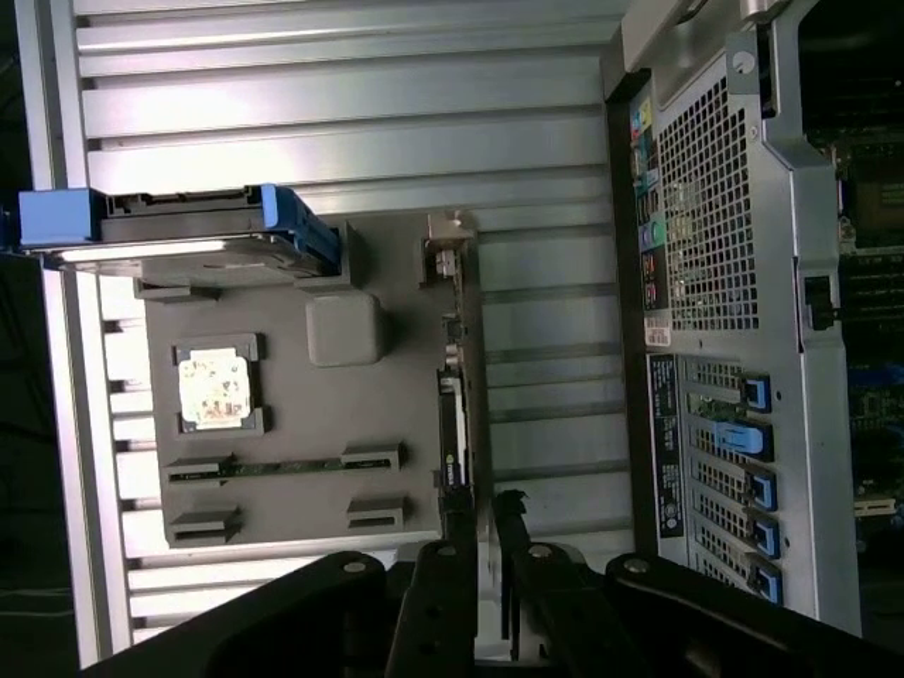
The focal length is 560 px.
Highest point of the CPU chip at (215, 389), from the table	2 centimeters
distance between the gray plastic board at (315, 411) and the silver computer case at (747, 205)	27 centimeters
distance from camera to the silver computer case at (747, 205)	23 centimeters
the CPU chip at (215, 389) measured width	4 centimeters
